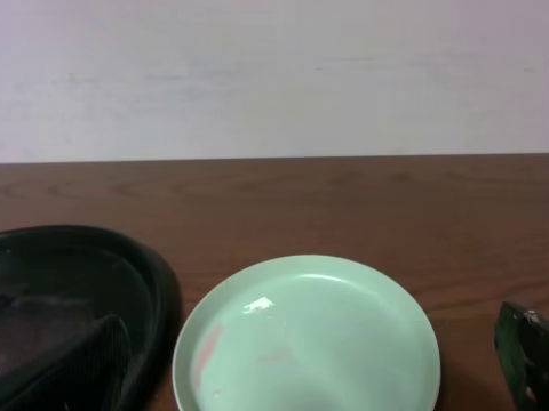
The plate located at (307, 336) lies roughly 21 cm from the fingertips.
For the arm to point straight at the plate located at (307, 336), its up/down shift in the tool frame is 15 cm down.
